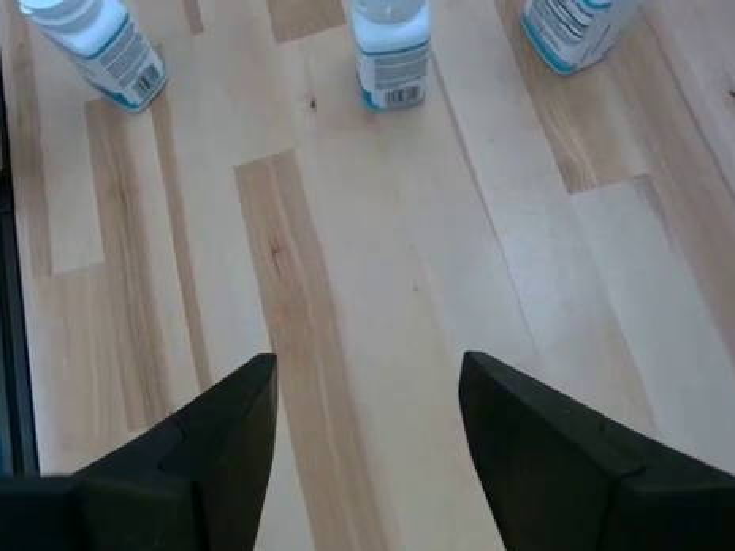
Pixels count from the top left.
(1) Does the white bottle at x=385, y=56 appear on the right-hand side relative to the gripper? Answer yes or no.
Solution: Yes.
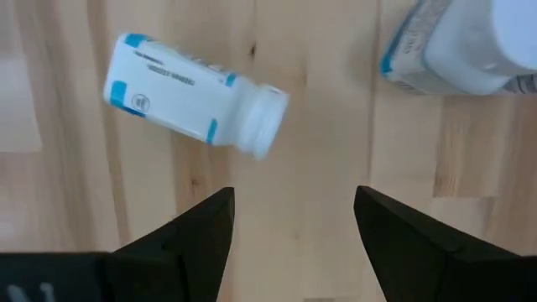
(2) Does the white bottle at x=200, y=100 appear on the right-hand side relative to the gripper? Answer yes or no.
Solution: No.
